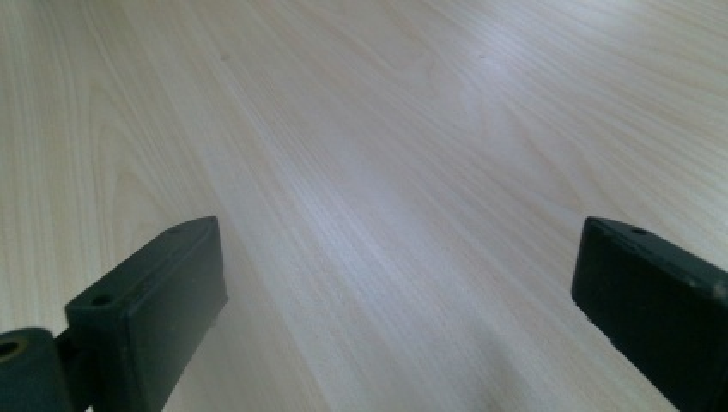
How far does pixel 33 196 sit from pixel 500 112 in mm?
241

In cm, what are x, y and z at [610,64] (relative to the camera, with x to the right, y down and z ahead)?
(14.1, -8.1, 21.2)

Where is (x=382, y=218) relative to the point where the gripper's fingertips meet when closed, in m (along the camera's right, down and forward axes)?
(-0.001, -0.001, 0.053)

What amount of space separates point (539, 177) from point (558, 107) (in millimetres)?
50

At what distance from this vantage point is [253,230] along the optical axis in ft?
0.544

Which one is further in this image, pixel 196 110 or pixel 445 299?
pixel 196 110

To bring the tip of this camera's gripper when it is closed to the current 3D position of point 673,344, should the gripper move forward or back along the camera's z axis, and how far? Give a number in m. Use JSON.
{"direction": "back", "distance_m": 0.043}

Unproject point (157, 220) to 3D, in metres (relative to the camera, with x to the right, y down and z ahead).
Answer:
(-0.096, 0.007, 0.172)

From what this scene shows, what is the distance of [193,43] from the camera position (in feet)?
0.820

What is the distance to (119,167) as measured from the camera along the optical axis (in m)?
0.192

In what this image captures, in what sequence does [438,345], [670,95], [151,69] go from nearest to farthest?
[438,345] < [670,95] < [151,69]

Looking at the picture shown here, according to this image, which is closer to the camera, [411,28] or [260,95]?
[260,95]

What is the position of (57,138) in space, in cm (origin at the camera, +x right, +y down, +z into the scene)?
(-17.2, -3.8, 20.8)

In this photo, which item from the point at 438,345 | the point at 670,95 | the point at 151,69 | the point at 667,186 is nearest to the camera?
the point at 438,345

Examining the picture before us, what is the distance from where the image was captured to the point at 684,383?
2.70 inches

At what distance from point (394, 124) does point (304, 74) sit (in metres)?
0.068

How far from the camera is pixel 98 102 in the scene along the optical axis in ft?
0.729

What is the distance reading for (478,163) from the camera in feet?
0.584

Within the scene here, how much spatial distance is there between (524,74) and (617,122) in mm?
55

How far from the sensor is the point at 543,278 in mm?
145

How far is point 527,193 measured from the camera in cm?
16.7

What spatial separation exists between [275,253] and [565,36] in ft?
0.708

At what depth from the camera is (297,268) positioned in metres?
0.155

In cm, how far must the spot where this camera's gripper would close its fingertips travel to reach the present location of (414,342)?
5.0

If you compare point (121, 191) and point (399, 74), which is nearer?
point (121, 191)

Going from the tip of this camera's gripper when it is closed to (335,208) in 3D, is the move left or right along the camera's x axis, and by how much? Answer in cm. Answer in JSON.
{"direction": "left", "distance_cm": 2.1}

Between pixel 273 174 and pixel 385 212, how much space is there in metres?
0.059
